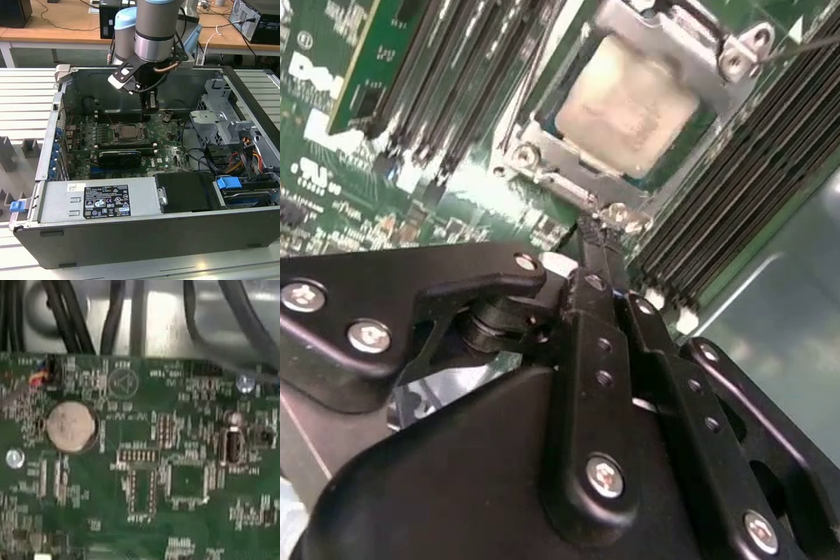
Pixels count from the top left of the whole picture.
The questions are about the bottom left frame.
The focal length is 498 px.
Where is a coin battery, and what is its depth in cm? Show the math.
Location: (70, 425)
Edges: (45, 426), (98, 426)
Size in the image = 98 - 45 = 53 px
Real size ~ 2.1 cm
Depth = focal length * real size / size in the image = 498 * 2.1 / 53 = 19.7 cm
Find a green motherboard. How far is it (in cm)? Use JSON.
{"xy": [181, 479], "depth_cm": 20.6}
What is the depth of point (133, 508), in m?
0.206
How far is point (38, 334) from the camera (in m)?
0.222
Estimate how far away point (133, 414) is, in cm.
20.6
